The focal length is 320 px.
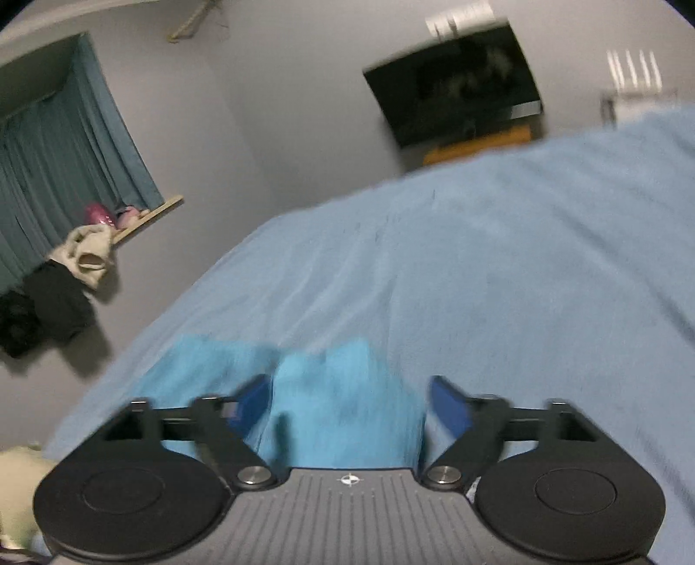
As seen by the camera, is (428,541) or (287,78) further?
(287,78)

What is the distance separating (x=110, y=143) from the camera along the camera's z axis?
49.87 inches

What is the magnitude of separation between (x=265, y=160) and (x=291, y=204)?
1.258ft

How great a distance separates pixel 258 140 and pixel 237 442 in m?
2.42

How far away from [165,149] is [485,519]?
82.63 inches

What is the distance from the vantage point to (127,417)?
0.07 meters

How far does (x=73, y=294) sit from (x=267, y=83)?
1.83 meters

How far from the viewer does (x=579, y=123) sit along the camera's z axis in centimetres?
113.0

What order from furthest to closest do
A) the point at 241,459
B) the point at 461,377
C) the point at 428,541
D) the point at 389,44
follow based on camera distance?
the point at 389,44 > the point at 461,377 > the point at 241,459 > the point at 428,541

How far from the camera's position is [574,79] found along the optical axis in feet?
3.27

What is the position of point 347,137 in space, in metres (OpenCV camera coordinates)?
(0.001, -1.073, 1.938)

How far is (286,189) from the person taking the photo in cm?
224.3

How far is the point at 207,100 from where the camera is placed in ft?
5.81

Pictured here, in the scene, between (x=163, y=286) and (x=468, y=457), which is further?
(x=163, y=286)

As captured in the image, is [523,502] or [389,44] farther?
[389,44]

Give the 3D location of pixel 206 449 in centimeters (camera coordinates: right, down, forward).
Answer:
(-3.3, 3.4, 6.5)

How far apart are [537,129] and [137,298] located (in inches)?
87.28

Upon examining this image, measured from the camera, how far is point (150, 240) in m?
1.50

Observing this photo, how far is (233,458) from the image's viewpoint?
62 millimetres

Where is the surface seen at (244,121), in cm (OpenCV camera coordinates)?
(-76.9, -135.2, 210.0)

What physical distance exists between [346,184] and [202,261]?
1.11 metres

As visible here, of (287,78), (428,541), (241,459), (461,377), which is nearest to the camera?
(428,541)

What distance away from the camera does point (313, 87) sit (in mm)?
1789
